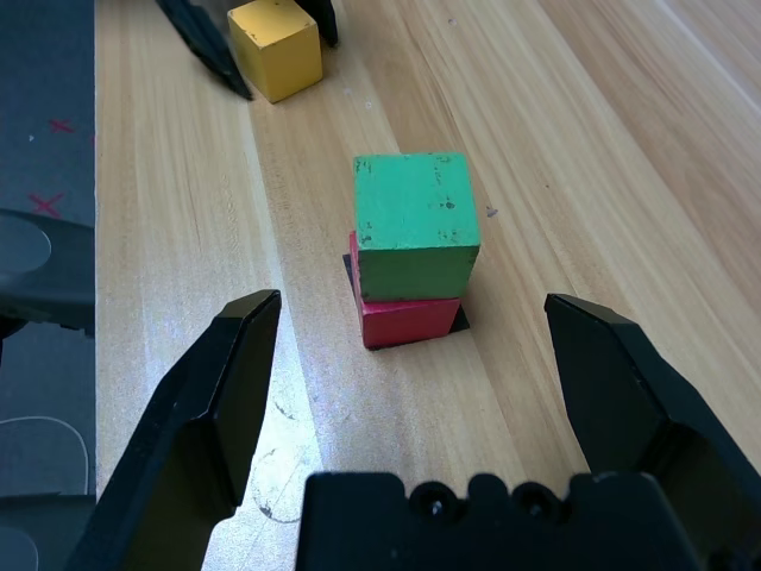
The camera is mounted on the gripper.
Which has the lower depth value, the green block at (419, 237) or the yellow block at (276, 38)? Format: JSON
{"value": "green block"}
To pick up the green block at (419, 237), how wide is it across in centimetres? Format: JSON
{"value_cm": 4.0}
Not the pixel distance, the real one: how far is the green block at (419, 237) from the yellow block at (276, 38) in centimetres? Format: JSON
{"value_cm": 18.4}
